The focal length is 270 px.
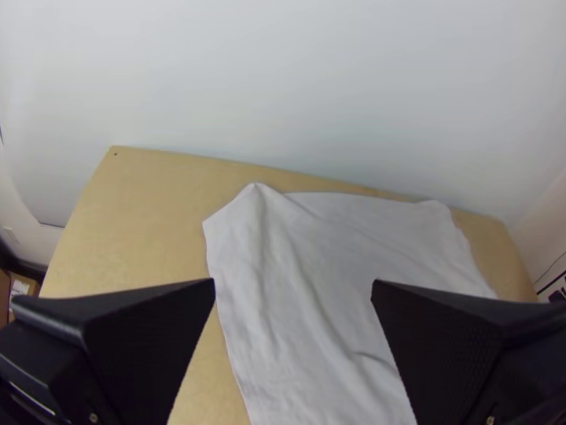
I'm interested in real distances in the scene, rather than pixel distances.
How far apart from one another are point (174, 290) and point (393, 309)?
0.238ft

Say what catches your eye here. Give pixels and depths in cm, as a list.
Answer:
- shirt (310, 267): 44.0 cm

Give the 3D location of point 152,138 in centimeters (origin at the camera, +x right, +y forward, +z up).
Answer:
(-27.1, 50.2, 15.2)

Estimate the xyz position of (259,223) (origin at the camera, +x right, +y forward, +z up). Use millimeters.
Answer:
(-41, 471, -20)

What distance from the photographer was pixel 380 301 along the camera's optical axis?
9.6 cm

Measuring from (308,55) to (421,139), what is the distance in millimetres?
326

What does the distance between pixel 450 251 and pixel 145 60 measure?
0.759m

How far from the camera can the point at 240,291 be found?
379mm

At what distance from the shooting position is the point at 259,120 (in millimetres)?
500

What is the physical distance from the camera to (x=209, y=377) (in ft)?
0.934

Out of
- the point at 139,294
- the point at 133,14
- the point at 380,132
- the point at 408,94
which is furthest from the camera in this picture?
the point at 380,132

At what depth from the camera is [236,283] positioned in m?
0.385

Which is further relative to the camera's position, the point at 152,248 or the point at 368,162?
the point at 368,162

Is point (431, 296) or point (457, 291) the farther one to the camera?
point (457, 291)

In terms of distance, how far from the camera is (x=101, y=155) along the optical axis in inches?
20.05

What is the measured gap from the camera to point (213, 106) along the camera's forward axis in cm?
46.7

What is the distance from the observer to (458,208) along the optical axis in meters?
0.760

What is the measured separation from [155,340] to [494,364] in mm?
83
